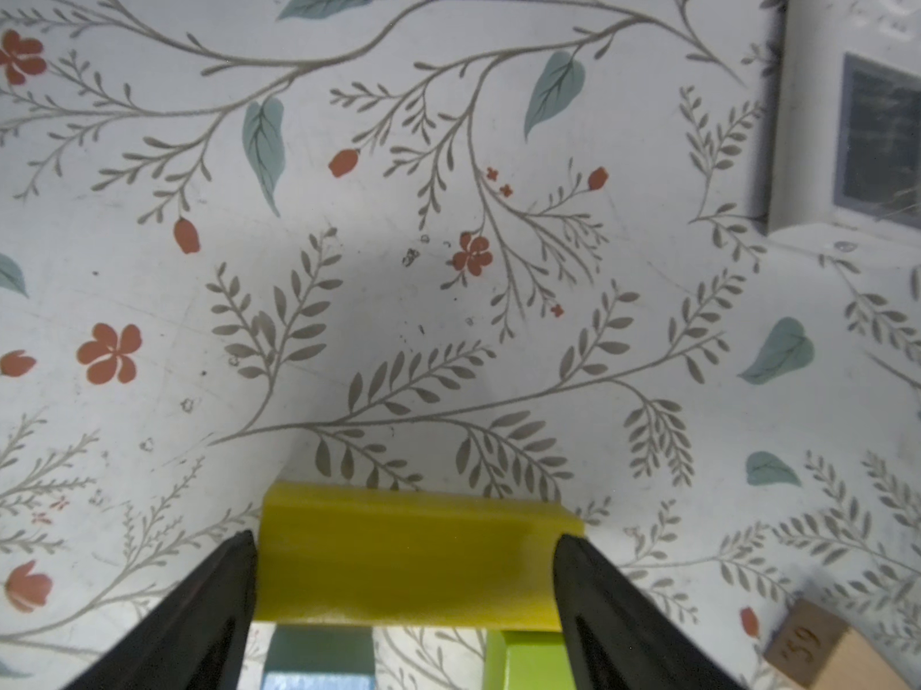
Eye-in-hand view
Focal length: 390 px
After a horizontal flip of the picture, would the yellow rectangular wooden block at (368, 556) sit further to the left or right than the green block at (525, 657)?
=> right
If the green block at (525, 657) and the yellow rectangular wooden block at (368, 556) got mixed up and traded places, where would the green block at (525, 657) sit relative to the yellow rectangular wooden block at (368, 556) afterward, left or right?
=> left
